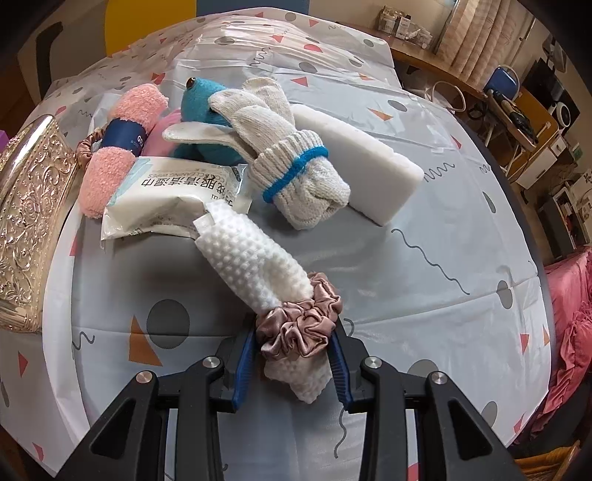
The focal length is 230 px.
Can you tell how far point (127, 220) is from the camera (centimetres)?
11.1 centimeters.
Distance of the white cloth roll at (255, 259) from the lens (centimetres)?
10.5 centimeters.
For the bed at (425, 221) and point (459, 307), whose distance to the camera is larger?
The bed at (425, 221).
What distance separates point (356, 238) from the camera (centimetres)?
15.6 centimeters.
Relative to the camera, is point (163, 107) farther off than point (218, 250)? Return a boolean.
True
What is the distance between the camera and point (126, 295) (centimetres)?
12.3 centimeters.
